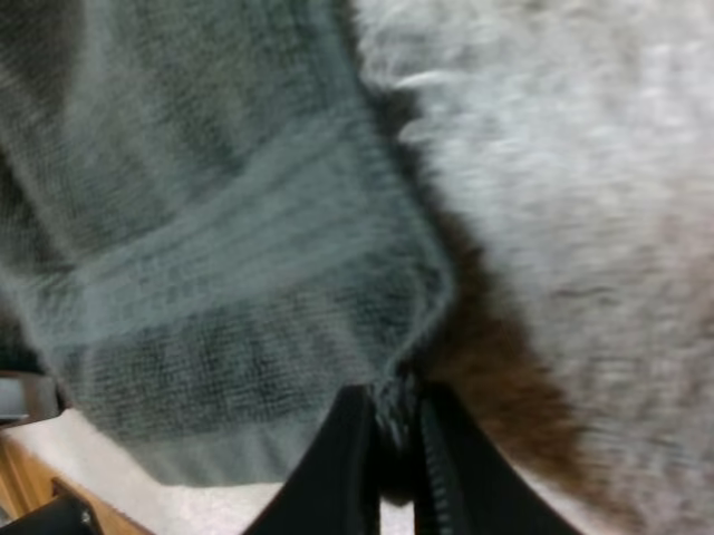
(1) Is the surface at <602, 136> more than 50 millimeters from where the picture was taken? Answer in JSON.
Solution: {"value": true}
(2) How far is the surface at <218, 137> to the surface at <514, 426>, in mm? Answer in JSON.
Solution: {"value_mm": 82}
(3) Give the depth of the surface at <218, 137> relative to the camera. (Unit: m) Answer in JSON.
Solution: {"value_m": 0.141}
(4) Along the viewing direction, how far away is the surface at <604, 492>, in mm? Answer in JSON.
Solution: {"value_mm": 105}
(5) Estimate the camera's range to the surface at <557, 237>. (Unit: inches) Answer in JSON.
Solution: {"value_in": 3.8}
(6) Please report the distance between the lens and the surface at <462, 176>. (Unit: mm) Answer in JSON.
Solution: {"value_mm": 102}
